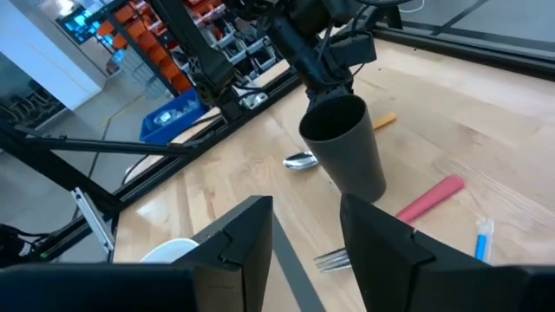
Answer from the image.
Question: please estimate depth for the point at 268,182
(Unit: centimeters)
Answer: 48.4cm

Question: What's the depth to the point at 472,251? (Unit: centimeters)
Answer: 27.4cm

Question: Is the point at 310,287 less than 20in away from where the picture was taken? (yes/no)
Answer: yes

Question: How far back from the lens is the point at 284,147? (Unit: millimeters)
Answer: 529mm

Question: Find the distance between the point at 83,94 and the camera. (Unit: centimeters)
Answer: 457.5cm

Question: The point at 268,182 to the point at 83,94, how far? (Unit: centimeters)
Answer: 529.2cm

